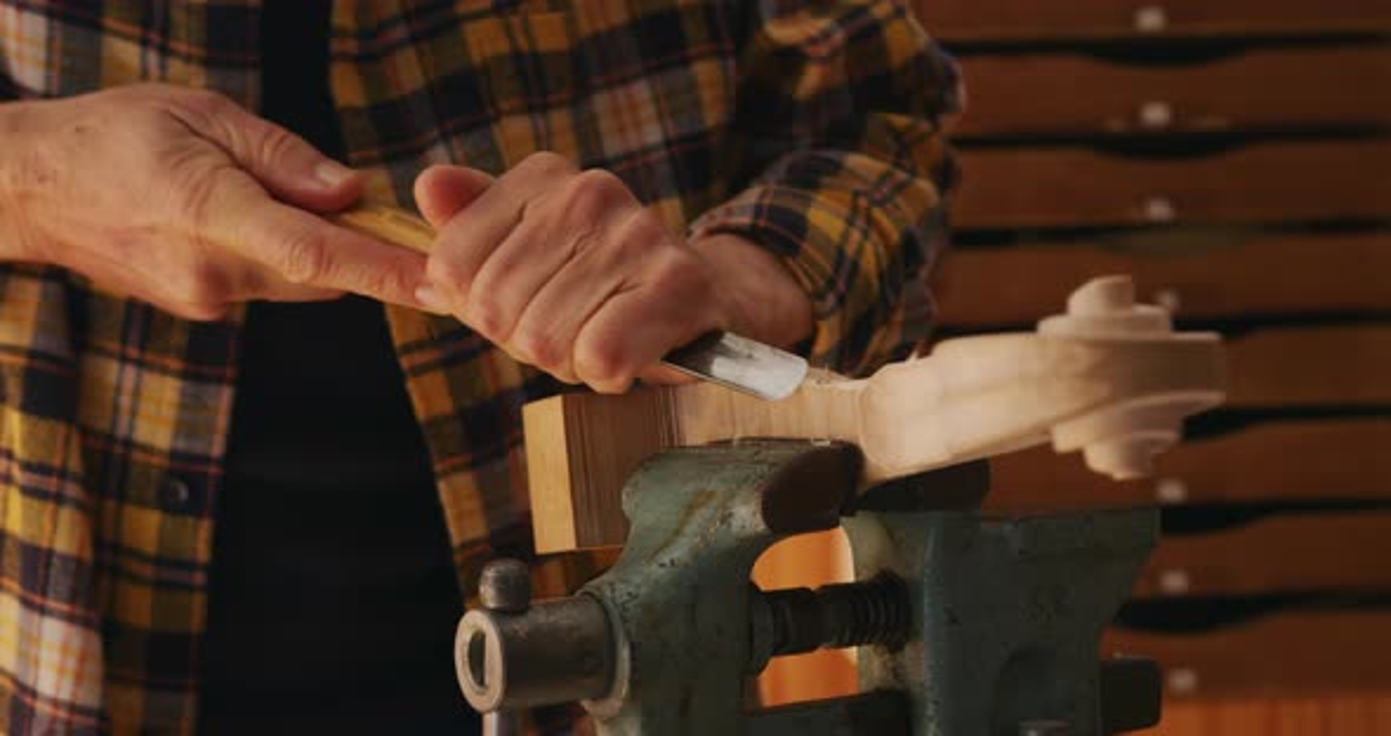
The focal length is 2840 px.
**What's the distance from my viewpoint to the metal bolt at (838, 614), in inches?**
Roughly 39.3 in from the viewpoint.

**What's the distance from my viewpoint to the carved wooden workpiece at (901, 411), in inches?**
Roughly 38.3 in from the viewpoint.

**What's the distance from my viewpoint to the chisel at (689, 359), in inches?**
Roughly 43.0 in from the viewpoint.

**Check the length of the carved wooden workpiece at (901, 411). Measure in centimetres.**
around 23.0 cm

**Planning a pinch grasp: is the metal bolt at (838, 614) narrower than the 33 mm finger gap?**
Yep

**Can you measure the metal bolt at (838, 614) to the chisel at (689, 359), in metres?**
I'd say 0.140 m.

